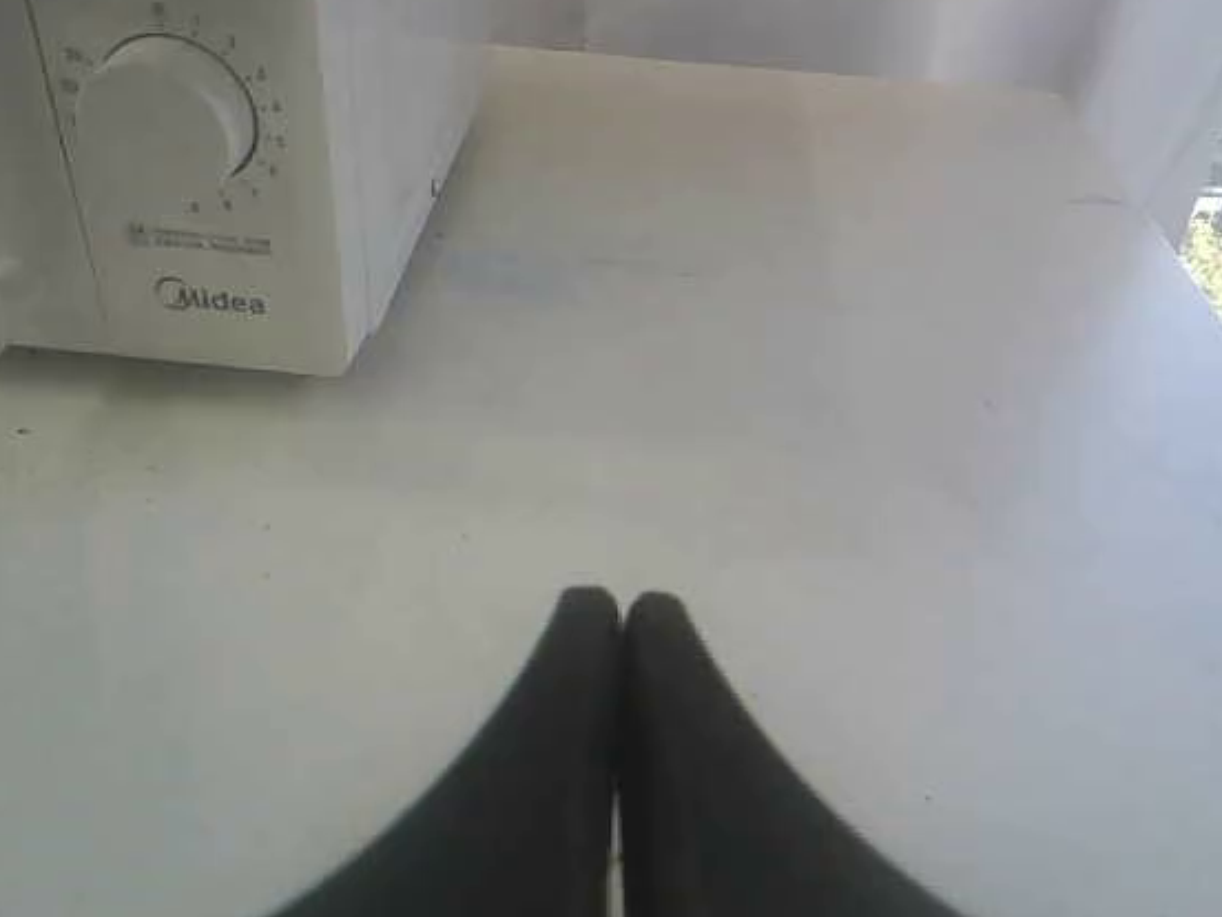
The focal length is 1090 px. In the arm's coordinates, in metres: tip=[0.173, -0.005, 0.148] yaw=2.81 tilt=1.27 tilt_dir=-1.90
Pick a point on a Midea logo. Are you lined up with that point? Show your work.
Midea logo: pixel (211, 295)
Spot straight below the gripper: below the image
Offset right in the image ≈ -0.130 m
Offset up in the image ≈ 0.225 m
Image right, in the arm's axes = (cos(yaw), sin(yaw)) = (cos(2.81), sin(2.81)) = (-0.946, 0.326)
Image up, in the arm's axes = (-sin(yaw), cos(yaw)) = (-0.326, -0.946)
Move = offset right × image right + offset up × image up = -0.130 × (-0.946, 0.326) + 0.225 × (-0.326, -0.946) = (0.050, -0.255) m
Target = tip + move = (0.173, -0.005) + (0.050, -0.255) = (0.223, -0.260) m
Distance to move = √(0.050² + (-0.255)²) = 0.260 m
Lined up (within 0.02 m)? 0.260 ≥ 0.02, so no
